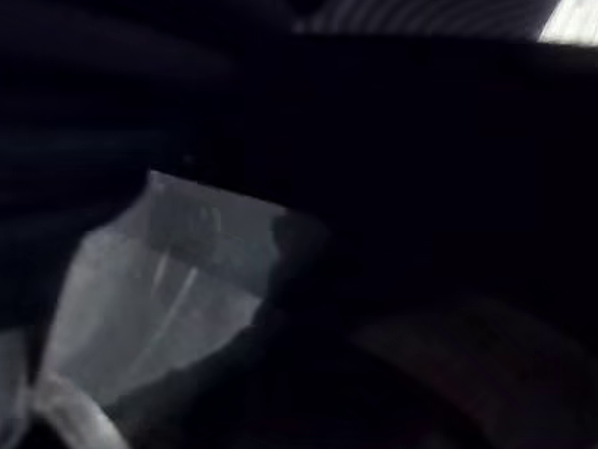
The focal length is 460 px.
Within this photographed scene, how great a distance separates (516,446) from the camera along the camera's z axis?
0.123m

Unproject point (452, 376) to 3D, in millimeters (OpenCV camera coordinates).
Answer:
(44, 44, 131)

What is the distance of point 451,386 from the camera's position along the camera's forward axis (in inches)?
5.15

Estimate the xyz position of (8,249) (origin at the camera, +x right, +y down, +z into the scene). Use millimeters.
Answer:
(-57, 5, 92)

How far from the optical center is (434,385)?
0.430 feet

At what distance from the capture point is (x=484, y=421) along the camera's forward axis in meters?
0.126

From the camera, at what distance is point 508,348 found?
13.1cm

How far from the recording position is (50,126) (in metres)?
0.078

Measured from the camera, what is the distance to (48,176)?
83 mm

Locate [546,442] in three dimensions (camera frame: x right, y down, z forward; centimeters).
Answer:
(6.6, 5.9, 12.2)

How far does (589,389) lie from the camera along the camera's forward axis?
124 mm

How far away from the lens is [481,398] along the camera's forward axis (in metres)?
0.127

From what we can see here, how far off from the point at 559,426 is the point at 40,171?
138 mm
